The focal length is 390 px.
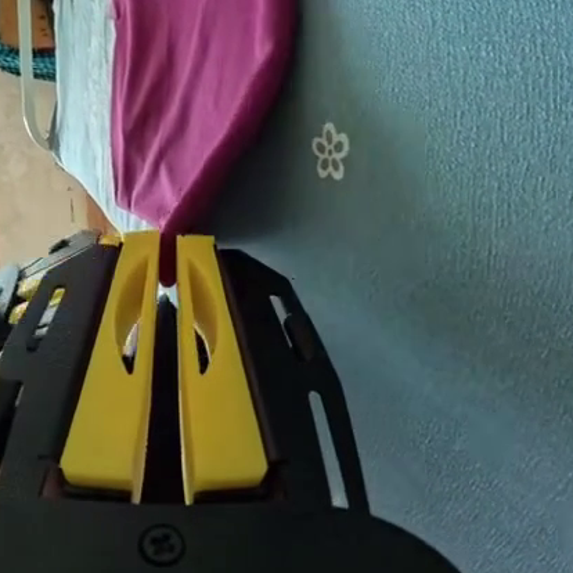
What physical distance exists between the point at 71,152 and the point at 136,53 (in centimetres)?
67.2

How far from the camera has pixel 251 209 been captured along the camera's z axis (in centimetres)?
23.6

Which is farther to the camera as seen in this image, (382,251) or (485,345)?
(382,251)

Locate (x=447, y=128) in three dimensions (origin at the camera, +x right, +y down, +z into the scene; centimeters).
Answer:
(6.1, -5.3, 13.0)

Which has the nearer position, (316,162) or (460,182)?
(460,182)

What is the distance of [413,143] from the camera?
143 mm

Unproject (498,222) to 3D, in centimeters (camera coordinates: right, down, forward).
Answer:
(7.3, -1.9, 12.4)

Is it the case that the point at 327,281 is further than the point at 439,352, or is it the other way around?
the point at 327,281

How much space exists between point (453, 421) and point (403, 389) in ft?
0.088

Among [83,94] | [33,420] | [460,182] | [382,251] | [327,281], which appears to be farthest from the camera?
[83,94]

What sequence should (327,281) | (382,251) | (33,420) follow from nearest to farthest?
(33,420) → (382,251) → (327,281)

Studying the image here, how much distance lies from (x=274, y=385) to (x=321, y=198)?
12.7cm

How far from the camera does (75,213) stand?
327.8 cm

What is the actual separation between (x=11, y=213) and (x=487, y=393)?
381.8 centimetres

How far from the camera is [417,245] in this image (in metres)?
0.152

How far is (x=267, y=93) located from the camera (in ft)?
0.608

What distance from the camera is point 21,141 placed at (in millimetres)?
2626

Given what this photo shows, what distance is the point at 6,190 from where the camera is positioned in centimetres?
274.9

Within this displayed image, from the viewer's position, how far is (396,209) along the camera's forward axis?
0.511 ft

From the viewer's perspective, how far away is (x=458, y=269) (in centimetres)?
13.9

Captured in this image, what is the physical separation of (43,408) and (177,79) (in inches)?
10.95

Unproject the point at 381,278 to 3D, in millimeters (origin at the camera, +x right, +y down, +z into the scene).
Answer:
(41, -3, 169)

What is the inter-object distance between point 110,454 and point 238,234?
0.202 metres
